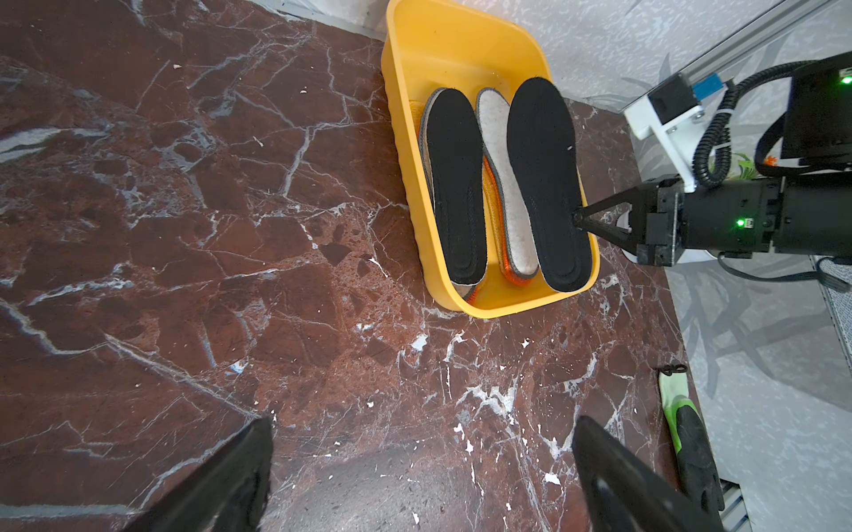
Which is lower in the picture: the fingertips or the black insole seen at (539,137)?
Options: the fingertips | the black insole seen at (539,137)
the fingertips
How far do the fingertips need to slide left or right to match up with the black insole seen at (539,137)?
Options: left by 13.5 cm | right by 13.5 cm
right by 13.5 cm
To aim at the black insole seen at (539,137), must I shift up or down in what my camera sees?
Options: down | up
up
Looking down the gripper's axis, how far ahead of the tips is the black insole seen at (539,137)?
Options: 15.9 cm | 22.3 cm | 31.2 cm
31.2 cm
